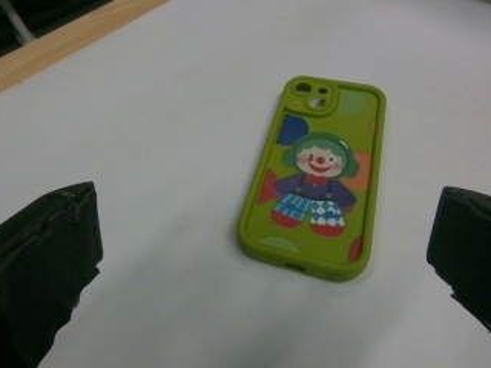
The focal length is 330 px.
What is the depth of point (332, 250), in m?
0.18
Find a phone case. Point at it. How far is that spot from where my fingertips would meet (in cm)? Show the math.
Where the fingertips would meet: at (261, 206), depth ≈ 11.4 cm
Phone case: at (306, 218), depth ≈ 19.5 cm
Forward = object depth − fingertip depth = 19.5 − 11.4 = 8.1 cm
Right of the fingertips ≈ 3.3 cm
Down from the fingertips ≈ 1.2 cm
Straight-line distance = √(forward² + right² + down²) = √(8.1² + 3.3² + 1.2²) = 8.8 cm
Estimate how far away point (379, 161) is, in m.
0.21
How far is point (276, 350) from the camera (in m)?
0.17
